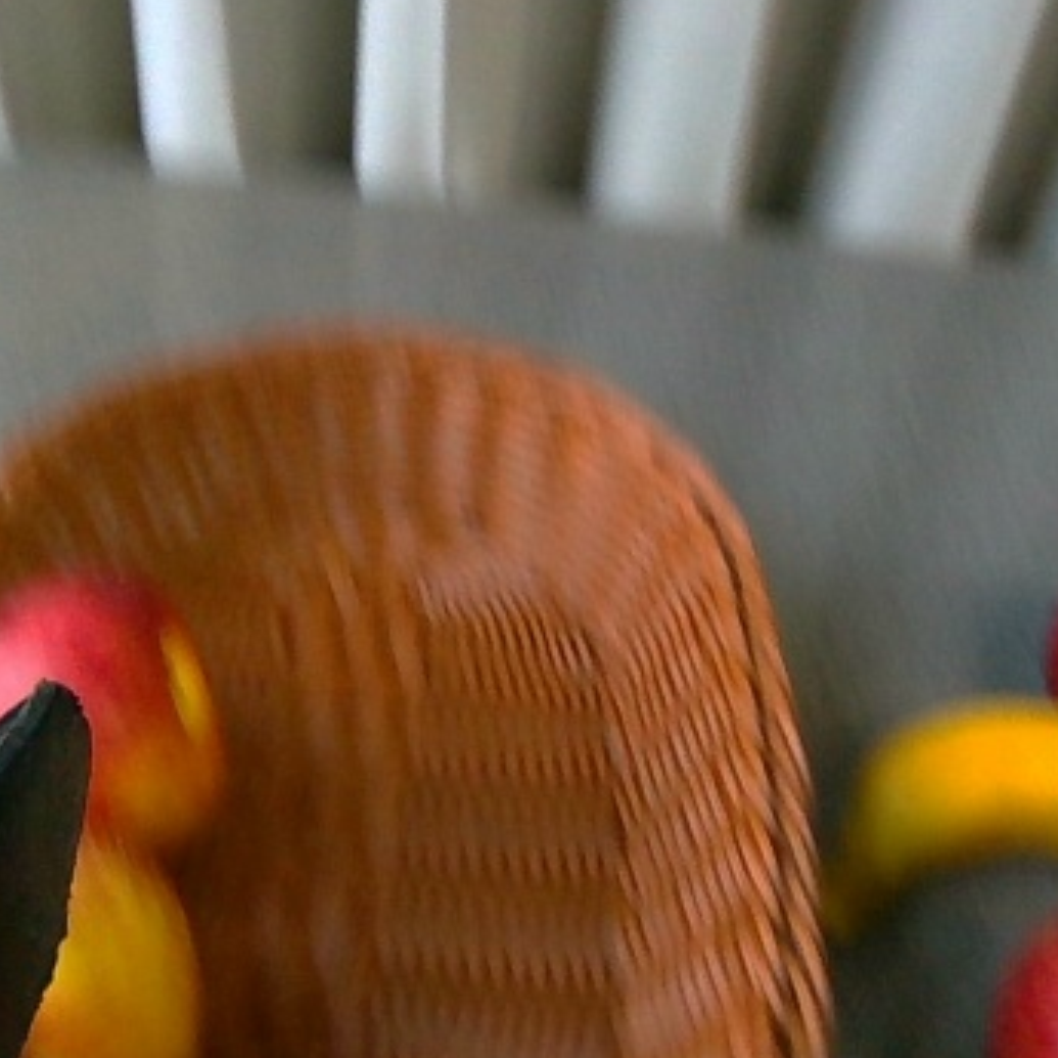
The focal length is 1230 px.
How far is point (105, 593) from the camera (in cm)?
28.2
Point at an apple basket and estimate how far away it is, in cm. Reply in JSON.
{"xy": [501, 884], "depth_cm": 29.6}
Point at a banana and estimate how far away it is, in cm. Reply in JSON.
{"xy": [964, 789], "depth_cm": 31.0}
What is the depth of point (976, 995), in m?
0.301
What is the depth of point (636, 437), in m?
0.352
